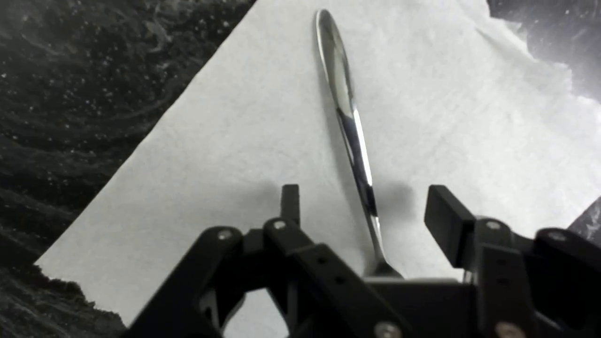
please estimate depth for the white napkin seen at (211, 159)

~174 mm.

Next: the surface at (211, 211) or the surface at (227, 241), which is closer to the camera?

The surface at (227, 241).

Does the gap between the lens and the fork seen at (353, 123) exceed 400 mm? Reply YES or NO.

NO.

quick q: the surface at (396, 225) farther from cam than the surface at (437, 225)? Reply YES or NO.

YES.

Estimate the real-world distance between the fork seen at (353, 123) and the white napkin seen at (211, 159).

~74 mm.

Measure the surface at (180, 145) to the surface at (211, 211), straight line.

~37 mm.

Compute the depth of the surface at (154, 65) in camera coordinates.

~167 mm.

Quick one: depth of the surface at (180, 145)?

~173 mm.

